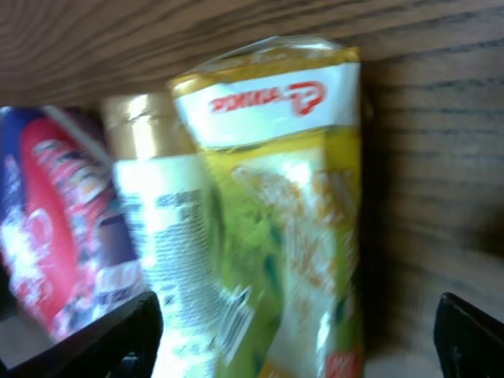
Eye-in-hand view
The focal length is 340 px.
To center the packet @ 268,100 on the gripper's axis, what sideways and vertical motion is required (cm)? Reply in plain English.

The planar move that aligns the end effector with the packet @ 268,100 is 0.7 cm to the left and 5.5 cm up.

What's the camera's distance to the packet @ 268,100 (cm)? Reply in plain English.

The range from the camera to the packet @ 268,100 is 8.7 cm.

